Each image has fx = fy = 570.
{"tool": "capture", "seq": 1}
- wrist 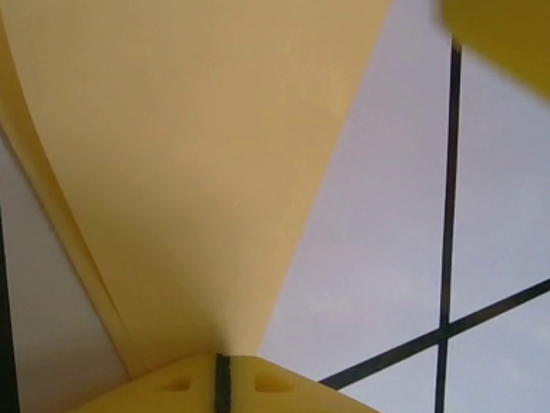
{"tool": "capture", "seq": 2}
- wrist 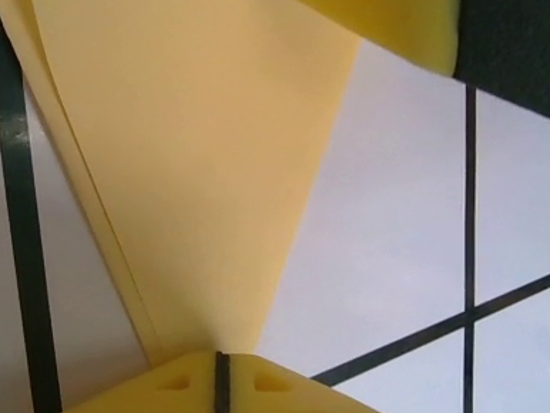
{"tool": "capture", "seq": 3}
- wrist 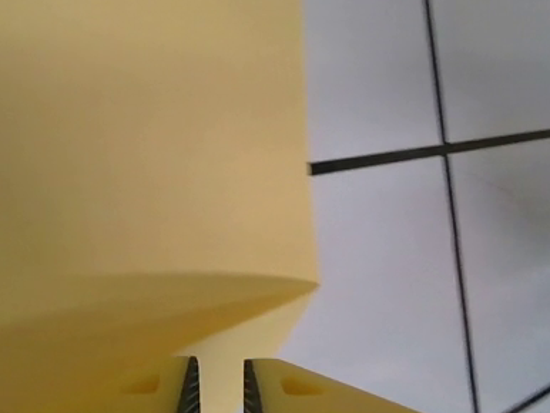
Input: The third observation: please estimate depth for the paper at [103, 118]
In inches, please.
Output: 4.9
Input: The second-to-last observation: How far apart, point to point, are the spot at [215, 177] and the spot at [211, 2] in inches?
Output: 1.1
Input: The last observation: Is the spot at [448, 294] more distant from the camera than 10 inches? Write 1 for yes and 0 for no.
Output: 0
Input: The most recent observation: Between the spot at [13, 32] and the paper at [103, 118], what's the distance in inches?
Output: 1.0
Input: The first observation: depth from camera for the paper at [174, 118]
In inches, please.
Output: 3.3
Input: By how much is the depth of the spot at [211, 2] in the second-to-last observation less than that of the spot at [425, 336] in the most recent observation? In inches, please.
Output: 4.1
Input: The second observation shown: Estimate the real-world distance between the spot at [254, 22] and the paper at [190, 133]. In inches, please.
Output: 0.9
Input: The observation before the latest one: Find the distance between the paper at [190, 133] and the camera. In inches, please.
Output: 3.5
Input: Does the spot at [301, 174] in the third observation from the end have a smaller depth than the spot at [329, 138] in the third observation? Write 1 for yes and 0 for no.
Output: 1
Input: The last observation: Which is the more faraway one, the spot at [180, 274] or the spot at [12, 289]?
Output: spot at [180, 274]
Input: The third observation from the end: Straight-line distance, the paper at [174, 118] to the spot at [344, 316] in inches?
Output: 2.2
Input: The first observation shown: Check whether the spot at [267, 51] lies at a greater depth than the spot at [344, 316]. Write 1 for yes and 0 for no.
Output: 0
